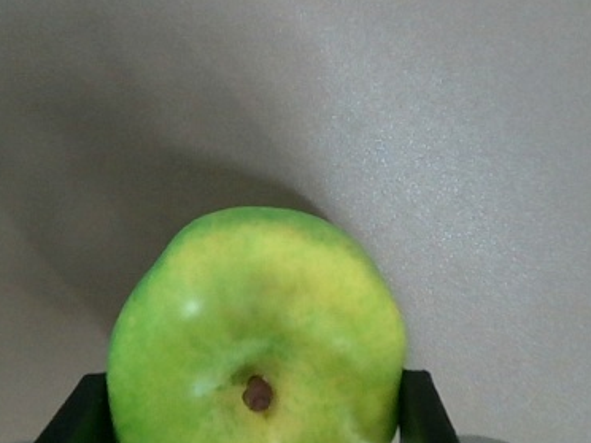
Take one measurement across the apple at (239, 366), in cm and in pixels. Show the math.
Actual span ~ 6.7 cm
Edges: (108, 352), (397, 384)
Span in pixels = sqrt((397 - 108)**2 + (384 - 352)**2) = 291 px
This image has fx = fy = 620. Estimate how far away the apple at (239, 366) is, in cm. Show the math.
Distance = focal length * actual span / span in pixels = 620 * 6.7 / 291 = 14.3 cm
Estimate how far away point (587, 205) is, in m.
0.20
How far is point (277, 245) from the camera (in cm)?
13.9
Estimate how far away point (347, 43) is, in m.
0.19
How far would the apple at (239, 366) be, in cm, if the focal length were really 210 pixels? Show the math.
Distance = focal length * actual span / span in pixels = 210 * 6.7 / 291 = 4.8 cm
